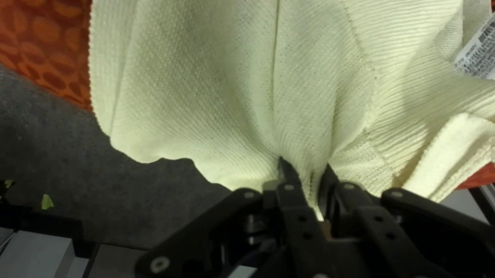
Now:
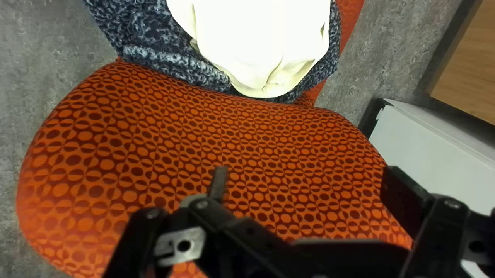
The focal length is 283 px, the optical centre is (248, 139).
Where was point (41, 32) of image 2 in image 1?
out of view
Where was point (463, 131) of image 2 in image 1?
out of view
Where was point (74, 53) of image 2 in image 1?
out of view
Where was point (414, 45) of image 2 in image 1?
out of view
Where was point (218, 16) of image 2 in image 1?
out of view
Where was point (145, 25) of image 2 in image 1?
out of view
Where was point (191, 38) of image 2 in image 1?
out of view
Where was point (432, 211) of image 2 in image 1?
on the gripper
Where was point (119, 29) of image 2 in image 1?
out of view
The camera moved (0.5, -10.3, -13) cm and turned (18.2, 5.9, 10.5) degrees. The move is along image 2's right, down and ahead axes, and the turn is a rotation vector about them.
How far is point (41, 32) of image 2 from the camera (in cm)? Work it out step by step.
Same point in image 1: out of view, so can't triangulate
Depth ~ 100.3 cm
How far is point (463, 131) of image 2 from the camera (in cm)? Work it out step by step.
Same point in image 1: out of view, so can't triangulate
Depth ~ 111.4 cm
